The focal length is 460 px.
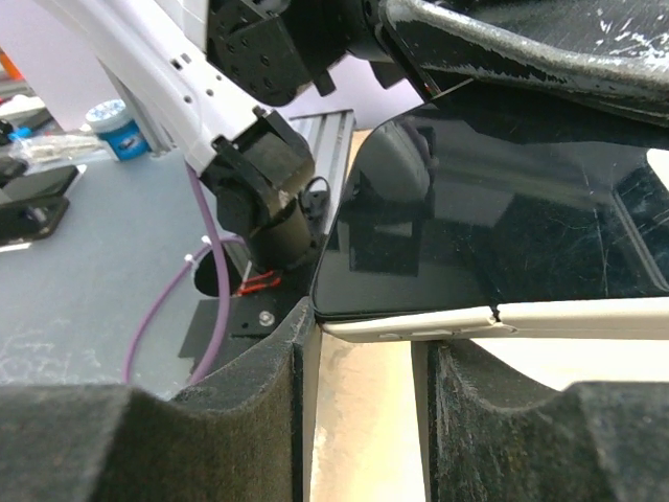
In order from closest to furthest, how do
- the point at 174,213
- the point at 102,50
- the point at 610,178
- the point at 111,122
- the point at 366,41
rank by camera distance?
the point at 610,178
the point at 366,41
the point at 102,50
the point at 174,213
the point at 111,122

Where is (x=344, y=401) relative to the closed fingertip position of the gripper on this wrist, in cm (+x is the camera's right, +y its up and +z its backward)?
(-0.3, -10.0, -20.5)

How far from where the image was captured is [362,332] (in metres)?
0.11

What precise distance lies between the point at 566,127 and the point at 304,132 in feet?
1.96

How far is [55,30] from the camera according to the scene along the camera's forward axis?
31.68 inches

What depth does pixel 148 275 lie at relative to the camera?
512 mm

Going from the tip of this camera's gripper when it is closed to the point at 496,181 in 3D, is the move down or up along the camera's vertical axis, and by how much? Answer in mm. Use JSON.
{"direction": "up", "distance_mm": 33}

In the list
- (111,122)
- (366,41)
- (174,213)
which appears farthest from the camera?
(111,122)

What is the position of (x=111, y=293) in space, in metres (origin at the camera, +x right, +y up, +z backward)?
(-0.239, -0.046, -0.507)

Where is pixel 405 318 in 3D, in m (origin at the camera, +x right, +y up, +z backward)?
(0.016, -0.015, -0.099)

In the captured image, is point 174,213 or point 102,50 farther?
point 174,213

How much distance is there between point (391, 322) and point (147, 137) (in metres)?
0.70

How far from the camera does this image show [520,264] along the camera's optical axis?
0.08 meters

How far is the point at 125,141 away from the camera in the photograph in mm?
705

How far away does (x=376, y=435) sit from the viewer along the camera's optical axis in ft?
1.07

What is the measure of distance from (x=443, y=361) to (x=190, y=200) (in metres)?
0.55

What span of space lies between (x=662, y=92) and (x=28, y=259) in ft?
2.25

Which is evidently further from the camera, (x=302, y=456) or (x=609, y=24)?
(x=302, y=456)

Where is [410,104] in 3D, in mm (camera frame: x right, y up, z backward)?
(107, 205, -632)

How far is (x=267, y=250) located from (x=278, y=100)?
0.19m

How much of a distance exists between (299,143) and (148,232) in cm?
27.5

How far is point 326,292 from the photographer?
12.0 cm

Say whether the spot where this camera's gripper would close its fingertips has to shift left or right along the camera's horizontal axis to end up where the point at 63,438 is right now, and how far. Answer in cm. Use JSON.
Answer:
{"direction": "left", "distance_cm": 3.1}

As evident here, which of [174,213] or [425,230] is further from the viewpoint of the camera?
[174,213]

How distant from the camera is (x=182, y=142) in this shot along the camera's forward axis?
14.49 inches

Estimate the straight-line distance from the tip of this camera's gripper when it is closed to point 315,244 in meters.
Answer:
0.32

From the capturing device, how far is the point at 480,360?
0.09 metres
